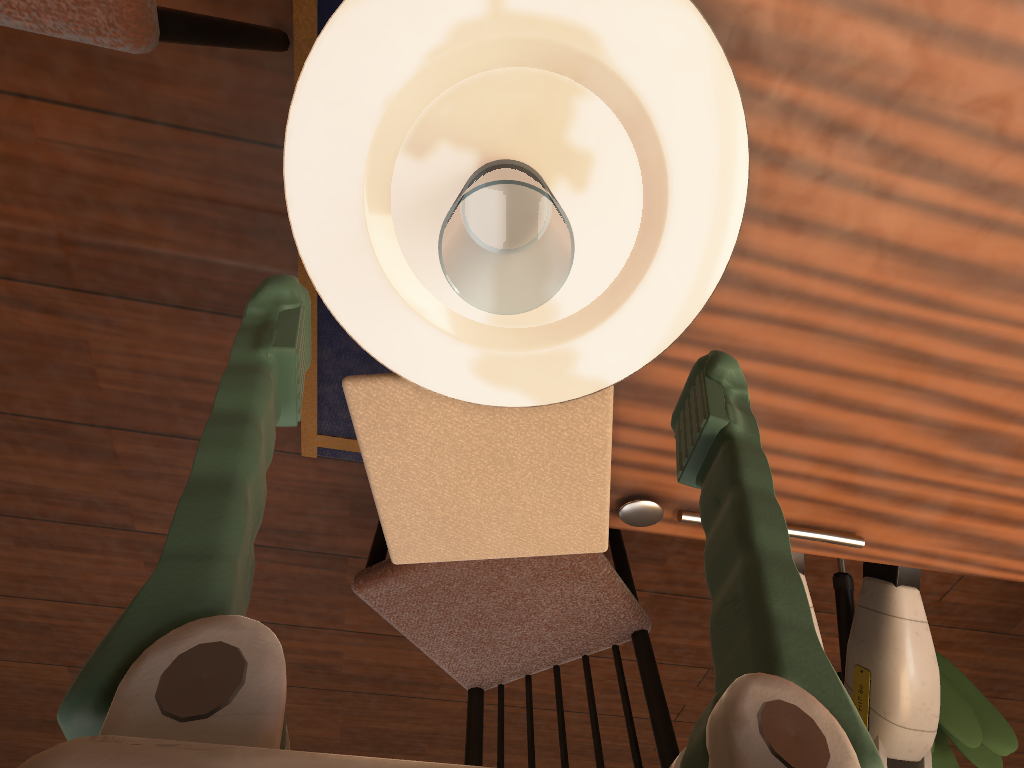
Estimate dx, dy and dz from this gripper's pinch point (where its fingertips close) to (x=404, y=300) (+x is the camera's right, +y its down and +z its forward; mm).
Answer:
(-75, -51, 199)

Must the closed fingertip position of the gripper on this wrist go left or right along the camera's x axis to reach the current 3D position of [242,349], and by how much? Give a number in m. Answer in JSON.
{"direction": "left", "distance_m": 0.064}

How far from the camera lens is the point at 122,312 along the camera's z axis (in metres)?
1.204

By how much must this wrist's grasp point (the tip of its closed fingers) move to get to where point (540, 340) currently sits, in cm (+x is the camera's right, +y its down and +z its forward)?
(2.5, -2.4, 22.0)

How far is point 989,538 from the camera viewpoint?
0.532 metres

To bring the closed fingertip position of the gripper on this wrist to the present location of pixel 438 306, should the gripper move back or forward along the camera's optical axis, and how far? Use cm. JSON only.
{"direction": "forward", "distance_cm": 20.9}

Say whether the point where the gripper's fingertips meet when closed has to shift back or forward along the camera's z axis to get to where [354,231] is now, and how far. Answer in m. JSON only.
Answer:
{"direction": "forward", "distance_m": 0.172}

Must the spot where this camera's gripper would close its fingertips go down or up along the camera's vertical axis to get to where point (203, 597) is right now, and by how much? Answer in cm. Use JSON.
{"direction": "down", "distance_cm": 4.0}

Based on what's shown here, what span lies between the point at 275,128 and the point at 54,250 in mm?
584

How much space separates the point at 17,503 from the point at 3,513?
0.234 feet

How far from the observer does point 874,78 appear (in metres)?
0.320

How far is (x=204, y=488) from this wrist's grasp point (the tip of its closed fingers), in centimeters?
10.4

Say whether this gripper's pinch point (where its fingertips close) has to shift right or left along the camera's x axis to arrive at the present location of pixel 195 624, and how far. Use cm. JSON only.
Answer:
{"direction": "left", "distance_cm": 3.8}

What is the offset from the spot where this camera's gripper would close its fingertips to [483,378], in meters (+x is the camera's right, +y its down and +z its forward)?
(-0.019, 0.005, 0.231)

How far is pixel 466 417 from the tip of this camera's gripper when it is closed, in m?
0.261

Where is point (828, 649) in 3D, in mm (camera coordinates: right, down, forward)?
(1174, 985, 1927)

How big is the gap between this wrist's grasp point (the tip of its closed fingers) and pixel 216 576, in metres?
0.114

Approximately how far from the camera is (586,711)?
2.129 metres

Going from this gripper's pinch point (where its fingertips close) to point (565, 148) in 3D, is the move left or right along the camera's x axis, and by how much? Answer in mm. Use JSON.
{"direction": "right", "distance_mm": 37}

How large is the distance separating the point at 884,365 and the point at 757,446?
1.230 ft
